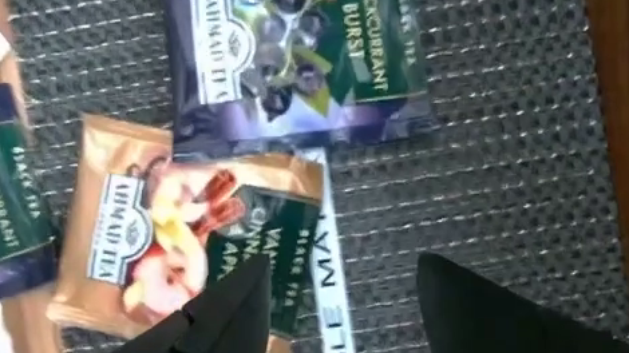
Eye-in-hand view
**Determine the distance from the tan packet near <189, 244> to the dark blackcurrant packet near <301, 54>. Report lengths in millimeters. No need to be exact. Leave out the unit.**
66

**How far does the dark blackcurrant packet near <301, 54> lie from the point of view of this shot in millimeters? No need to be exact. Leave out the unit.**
131

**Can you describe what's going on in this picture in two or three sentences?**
Several Ahmad Tea packets lie on a dark, woven-textured surface, including a tan one with apple pictures and dark ones for blackcurrant tea. A white strip with dark lettering is partly tucked beneath them. Two dark gripper fingers reach in from the bottom of the view.

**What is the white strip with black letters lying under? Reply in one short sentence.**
It is partly under the tea packets.

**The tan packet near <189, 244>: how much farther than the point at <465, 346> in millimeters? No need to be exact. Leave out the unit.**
49

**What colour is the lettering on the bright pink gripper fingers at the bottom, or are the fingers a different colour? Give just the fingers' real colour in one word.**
Black

